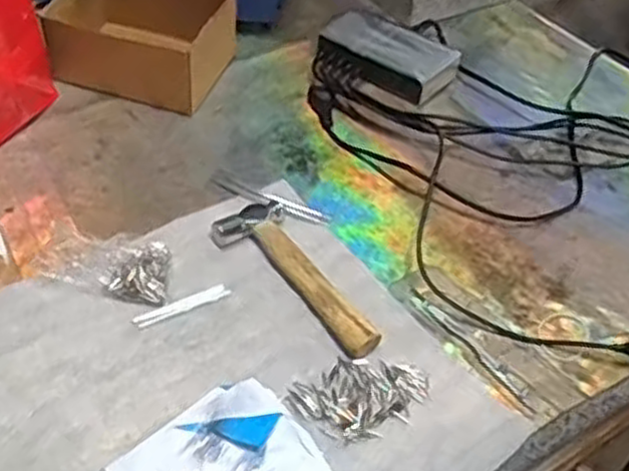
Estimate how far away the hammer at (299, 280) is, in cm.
58.0
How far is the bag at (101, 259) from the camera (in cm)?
57.9
